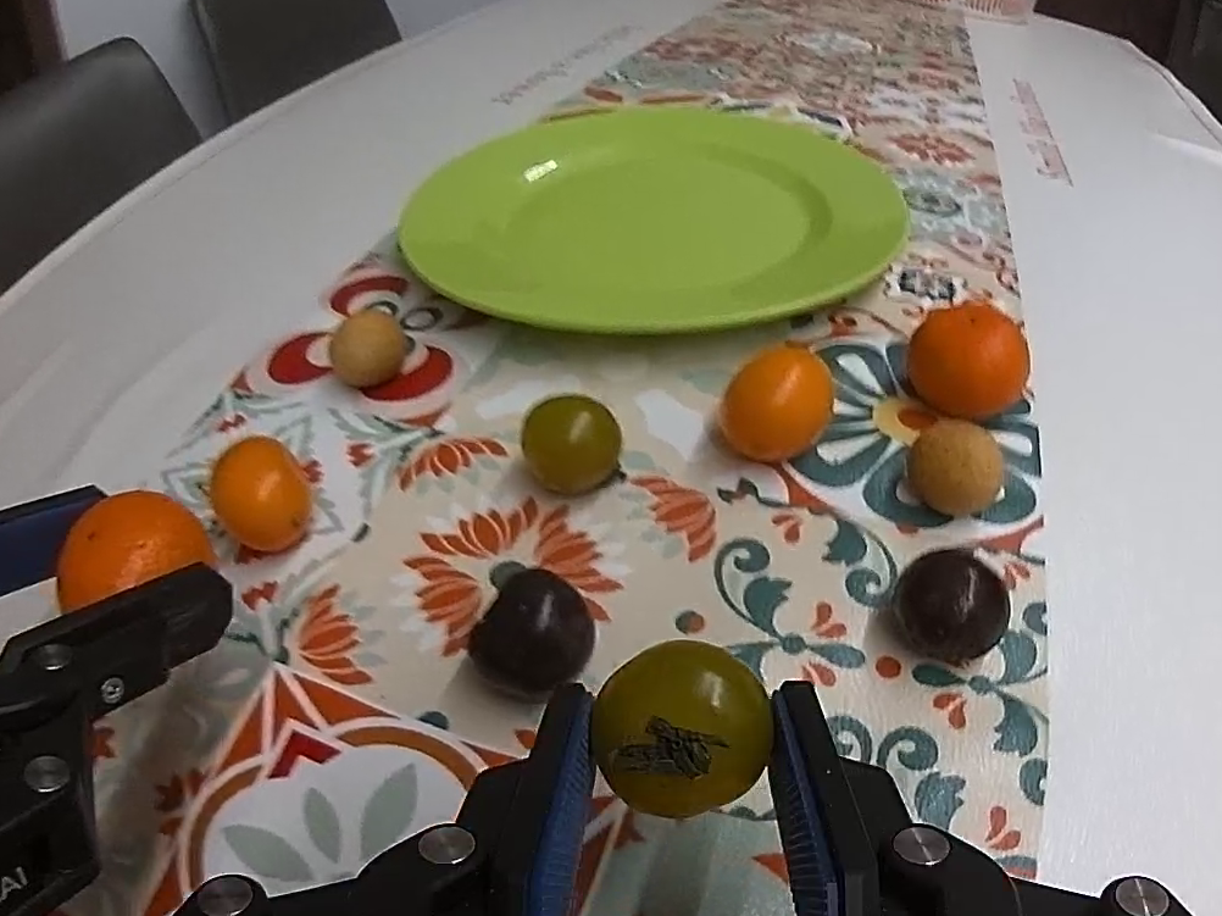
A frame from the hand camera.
Against the orange at (965,353), is the green plate at (626,221) farther from or nearer to the camera? Reply farther or closer.
Answer:
farther
Compared with the green plate at (626,221), is the small olive-green round fruit at (572,440) closer to the camera or farther from it?
Answer:
closer
The dark purple round fruit at (951,606) is where the green plate at (626,221) needs to go. Does it have to move closer to the camera or farther from the camera?
Answer:
closer
Versus the orange at (965,353), is the green plate at (626,221) further right or further left in the image?
Answer:
left
Which way in the image, up or down, should the robot move the orange at (965,353) to put it at the dark purple round fruit at (951,606)?
Answer:
down
In the picture, would the dark purple round fruit at (951,606) be moved right or left to get to the small olive-green round fruit at (572,440)?
Answer:
left
Moving the small olive-green round fruit at (572,440) toward the green plate at (626,221): up or down, as seen in the picture?
Answer:
up
Is the small olive-green round fruit at (572,440) over 6.5 cm wide? (Y/N)
Answer:
N
